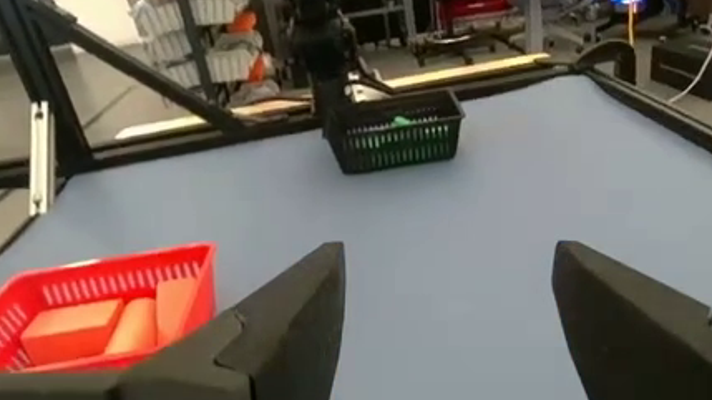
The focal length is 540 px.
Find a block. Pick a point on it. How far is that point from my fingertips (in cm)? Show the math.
Where the fingertips would meet: at (448, 262), depth ≈ 10.9 cm
Block: at (68, 332), depth ≈ 34.7 cm
Forward = object depth − fingertip depth = 34.7 − 10.9 = 23.8 cm
Right of the fingertips ≈ -22.4 cm
Down from the fingertips ≈ 8.7 cm
Total distance = √(forward² + right² + down²) = √(23.8² + (-22.4)² + 8.7²) = 33.8 cm
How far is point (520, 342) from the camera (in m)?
0.33
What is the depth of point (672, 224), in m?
0.42
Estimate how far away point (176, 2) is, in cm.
246.0
